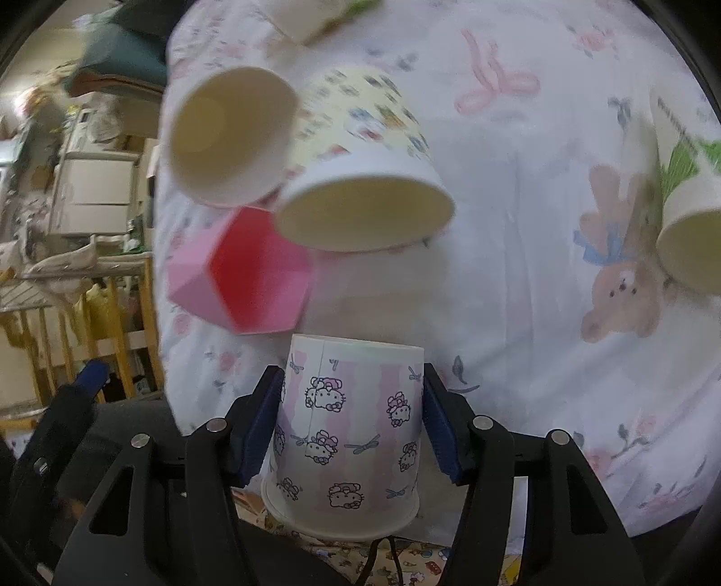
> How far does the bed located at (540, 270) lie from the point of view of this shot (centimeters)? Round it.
I'd say 9 centimeters.
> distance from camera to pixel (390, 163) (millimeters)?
Approximately 72 millimeters.
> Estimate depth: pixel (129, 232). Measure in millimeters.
Approximately 1645 millimeters.
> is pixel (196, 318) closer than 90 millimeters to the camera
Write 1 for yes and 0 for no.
0
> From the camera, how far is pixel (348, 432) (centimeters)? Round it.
Maybe 8 centimeters.
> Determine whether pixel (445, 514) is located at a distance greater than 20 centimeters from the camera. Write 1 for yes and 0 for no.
0
